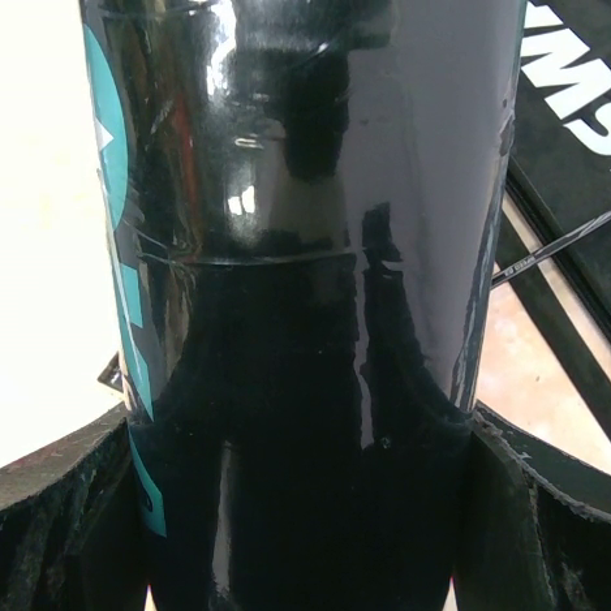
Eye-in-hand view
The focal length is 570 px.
**Is the black tube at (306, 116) within a radius of 12 centimetres around the gripper fingertips?**
Yes.

